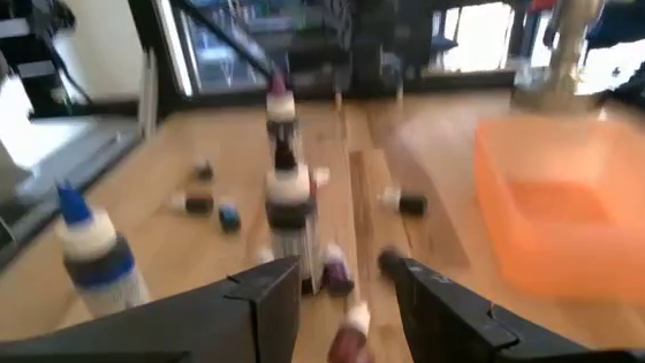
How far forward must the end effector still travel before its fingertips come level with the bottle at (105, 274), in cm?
8.3 centimeters
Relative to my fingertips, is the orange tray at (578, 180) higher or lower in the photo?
higher
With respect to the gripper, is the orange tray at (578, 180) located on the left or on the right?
right
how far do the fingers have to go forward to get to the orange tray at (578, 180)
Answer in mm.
258 millimeters
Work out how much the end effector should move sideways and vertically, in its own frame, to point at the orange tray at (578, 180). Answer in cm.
24.6 centimeters to the right, then 4.6 centimeters down
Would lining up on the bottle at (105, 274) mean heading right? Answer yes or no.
no
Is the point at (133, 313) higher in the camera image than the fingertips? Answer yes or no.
no
